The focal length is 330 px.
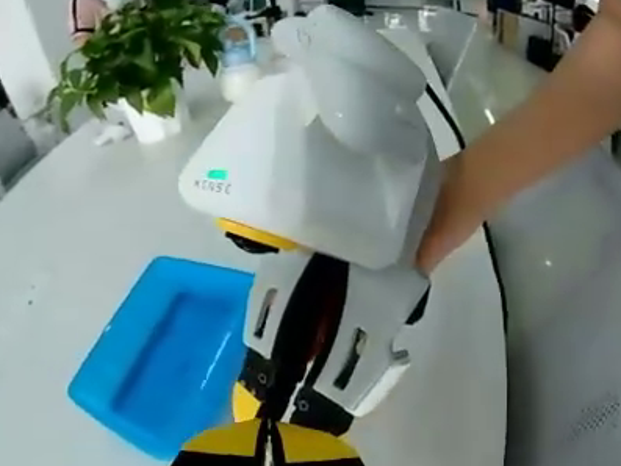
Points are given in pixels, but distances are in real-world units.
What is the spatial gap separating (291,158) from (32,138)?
272.7cm

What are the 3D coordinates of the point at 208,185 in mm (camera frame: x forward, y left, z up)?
(96, 30, 15)

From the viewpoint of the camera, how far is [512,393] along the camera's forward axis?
0.738ft

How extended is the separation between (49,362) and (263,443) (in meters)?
0.370

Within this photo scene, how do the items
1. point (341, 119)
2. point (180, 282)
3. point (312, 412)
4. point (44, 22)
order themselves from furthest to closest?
point (44, 22) → point (180, 282) → point (312, 412) → point (341, 119)

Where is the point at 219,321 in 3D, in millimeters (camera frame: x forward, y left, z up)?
(314, 90, -88)

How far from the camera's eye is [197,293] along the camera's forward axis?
329mm

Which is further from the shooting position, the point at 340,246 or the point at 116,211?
the point at 116,211

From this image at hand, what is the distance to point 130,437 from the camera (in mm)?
182

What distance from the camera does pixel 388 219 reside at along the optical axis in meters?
0.098

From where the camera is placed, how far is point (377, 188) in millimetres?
96

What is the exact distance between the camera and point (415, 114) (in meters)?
0.093

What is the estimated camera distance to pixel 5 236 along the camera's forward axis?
51.0 centimetres

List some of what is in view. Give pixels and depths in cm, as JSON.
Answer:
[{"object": "container", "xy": [168, 355], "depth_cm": 28.8}]

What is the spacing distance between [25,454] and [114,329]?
20.3 cm

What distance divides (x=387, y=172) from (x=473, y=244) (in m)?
0.305

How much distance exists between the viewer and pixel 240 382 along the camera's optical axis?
0.556 feet

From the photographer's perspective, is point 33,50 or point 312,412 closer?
point 312,412
